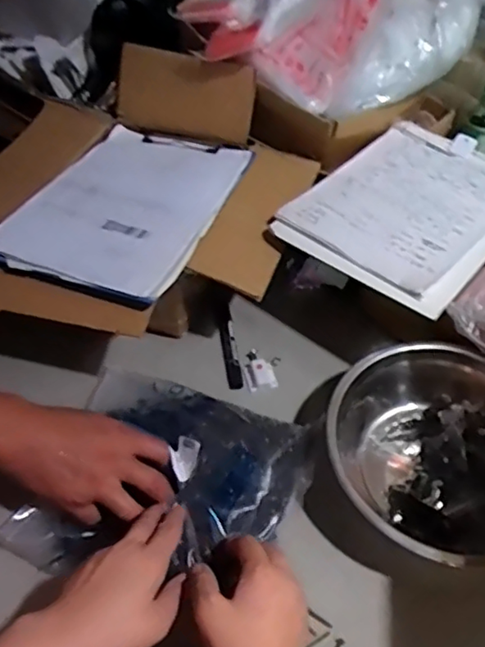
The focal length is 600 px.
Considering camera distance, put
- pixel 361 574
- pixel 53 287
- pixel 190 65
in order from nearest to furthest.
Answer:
pixel 361 574, pixel 53 287, pixel 190 65

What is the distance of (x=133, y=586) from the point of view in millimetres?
460

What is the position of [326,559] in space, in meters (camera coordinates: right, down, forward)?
(0.083, 0.233, 0.594)

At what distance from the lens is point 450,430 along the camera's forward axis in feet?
2.204

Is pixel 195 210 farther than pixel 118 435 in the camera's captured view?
Yes

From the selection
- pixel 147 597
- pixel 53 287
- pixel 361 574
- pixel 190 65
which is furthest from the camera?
pixel 190 65

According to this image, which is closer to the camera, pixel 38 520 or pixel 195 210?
pixel 38 520

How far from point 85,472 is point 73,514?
42mm

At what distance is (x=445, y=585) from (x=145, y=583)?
0.296 metres

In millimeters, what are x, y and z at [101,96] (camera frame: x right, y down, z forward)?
(-253, -411, 1096)

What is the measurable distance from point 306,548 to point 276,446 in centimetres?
10.3

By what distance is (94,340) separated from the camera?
0.715m

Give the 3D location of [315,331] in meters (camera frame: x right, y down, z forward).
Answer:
(0.103, 0.011, 0.845)

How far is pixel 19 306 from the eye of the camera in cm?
68.4

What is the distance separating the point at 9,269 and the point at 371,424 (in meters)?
0.450

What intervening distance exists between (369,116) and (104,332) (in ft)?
1.462

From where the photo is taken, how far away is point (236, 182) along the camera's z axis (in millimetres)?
772

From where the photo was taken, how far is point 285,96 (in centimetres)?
80.9

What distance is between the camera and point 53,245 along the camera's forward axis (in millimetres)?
698

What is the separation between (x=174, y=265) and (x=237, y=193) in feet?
0.506

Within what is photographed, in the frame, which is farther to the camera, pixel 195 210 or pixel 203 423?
pixel 195 210

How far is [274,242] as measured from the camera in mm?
730

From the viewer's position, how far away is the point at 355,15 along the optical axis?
78.6 cm
